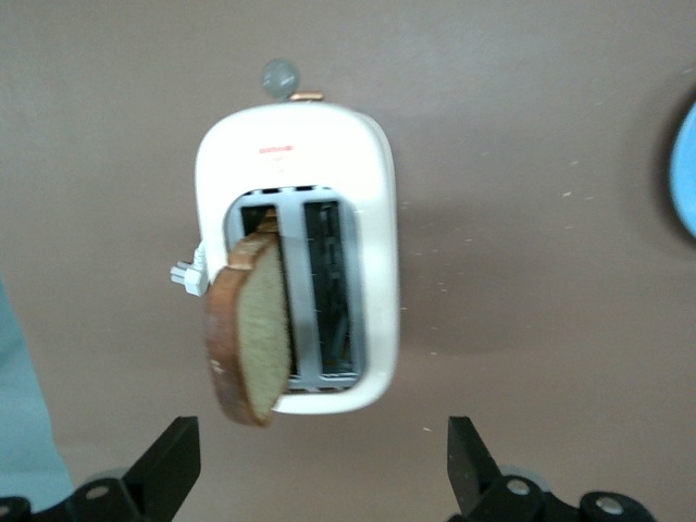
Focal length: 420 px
farther from lens, the toaster at (293, 255) or the brown bread slice at (251, 333): toaster
more remote of pixel (394, 479) and pixel (534, 82): pixel (394, 479)
nearer to lens (pixel (116, 426) / pixel (529, 244)): pixel (529, 244)
